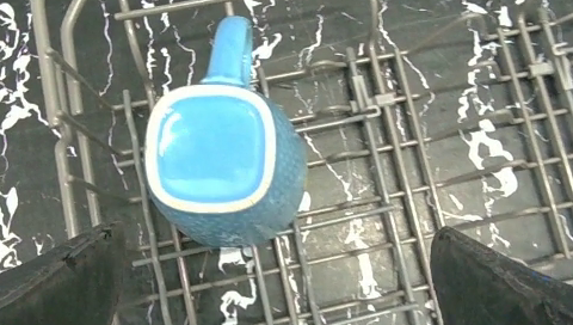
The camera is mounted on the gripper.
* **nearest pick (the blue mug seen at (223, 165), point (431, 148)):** the blue mug seen at (223, 165)
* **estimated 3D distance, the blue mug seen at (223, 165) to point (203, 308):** 14cm
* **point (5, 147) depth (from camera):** 32cm
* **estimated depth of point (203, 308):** 30cm
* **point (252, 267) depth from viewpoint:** 31cm
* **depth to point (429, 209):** 32cm
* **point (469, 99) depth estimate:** 33cm
